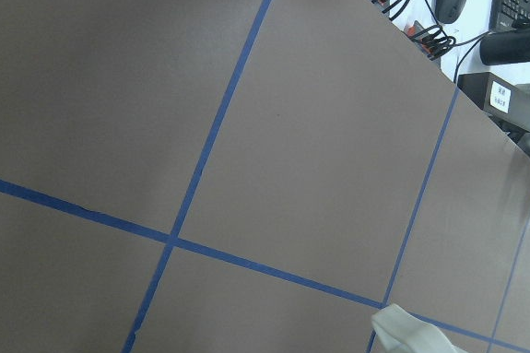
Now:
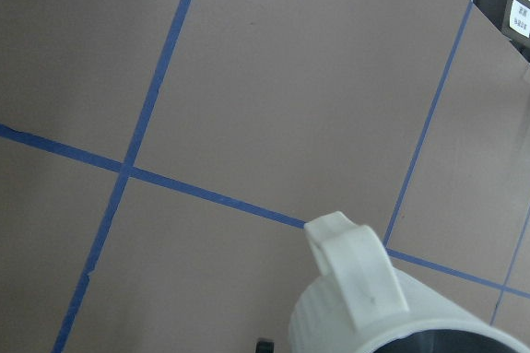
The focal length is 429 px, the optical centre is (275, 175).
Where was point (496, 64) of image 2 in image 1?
[479, 139]
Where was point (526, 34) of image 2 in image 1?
[505, 110]
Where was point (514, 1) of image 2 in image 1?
[494, 82]
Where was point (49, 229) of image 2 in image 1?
[107, 293]
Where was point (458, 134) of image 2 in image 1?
[448, 200]
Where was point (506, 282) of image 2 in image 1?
[493, 335]
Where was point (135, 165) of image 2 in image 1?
[179, 236]
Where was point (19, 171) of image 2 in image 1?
[87, 244]
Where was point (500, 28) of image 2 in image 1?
[482, 106]
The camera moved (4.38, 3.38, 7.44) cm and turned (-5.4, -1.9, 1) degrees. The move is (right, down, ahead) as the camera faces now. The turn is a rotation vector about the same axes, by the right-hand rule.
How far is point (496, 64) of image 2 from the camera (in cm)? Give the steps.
In image 1: (479, 139)
Lens distortion: small
With the camera's turn undone = (479, 139) rotated by (5.4, 1.9, -1) degrees = (499, 93)
Disparity in y = 93 − 64 = 29 px
Pixels from centre = 93 − 175 = -82 px
Depth = (focal length × move down − pixels from centre × move ahead) ÷ disparity = (429 × 3.38 − (-82) × 7.44) ÷ 29 = (1450.02 − (-610.08)) ÷ 29 = 2060.1 ÷ 29 = 71.0 cm
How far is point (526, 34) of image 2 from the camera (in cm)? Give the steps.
In image 1: (505, 110)
Lens distortion: small
With the camera's turn undone = (505, 110) rotated by (5.4, 1.9, -1) degrees = (527, 62)
Disparity in y = 62 − 34 = 28 px
Pixels from centre = 62 − 175 = -113 px
Depth = (focal length × move down − pixels from centre × move ahead) ÷ disparity = (429 × 3.38 − (-113) × 7.44) ÷ 28 = (1450.02 − (-840.72)) ÷ 28 = 2290.74 ÷ 28 = 81.8 cm
